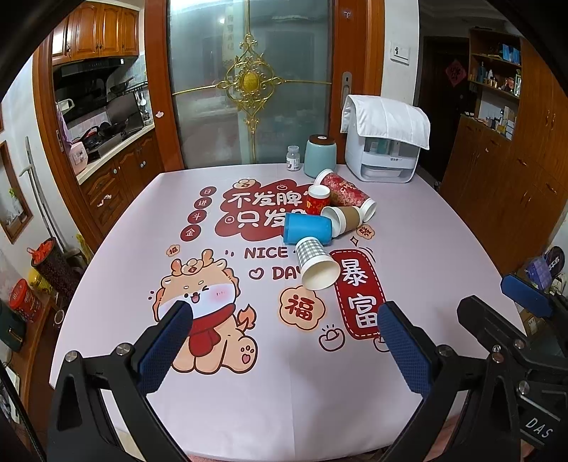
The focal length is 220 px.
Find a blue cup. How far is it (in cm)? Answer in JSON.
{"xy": [298, 225], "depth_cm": 45.3}
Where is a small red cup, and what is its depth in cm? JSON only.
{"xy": [318, 193], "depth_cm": 51.0}
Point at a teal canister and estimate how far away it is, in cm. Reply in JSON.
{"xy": [320, 156], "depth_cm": 66.5}
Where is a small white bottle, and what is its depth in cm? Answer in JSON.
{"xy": [293, 157], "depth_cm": 73.8}
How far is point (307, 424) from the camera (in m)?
0.227
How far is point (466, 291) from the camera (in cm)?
37.5
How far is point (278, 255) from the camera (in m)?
0.467
